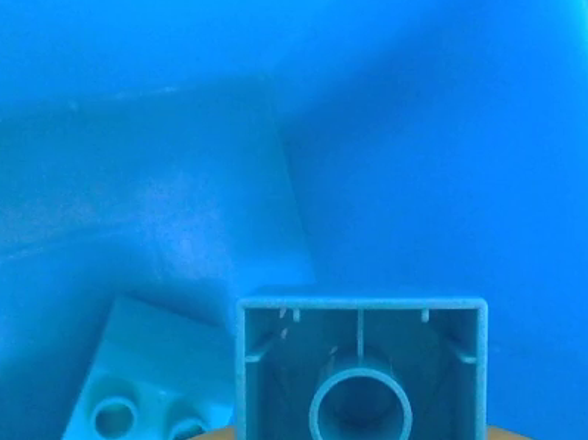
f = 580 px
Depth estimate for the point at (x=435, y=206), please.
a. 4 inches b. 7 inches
a. 4 inches
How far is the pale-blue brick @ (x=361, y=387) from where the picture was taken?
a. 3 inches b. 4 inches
a. 3 inches
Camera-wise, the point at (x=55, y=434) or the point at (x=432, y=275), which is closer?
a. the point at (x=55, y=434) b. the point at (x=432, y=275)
b. the point at (x=432, y=275)
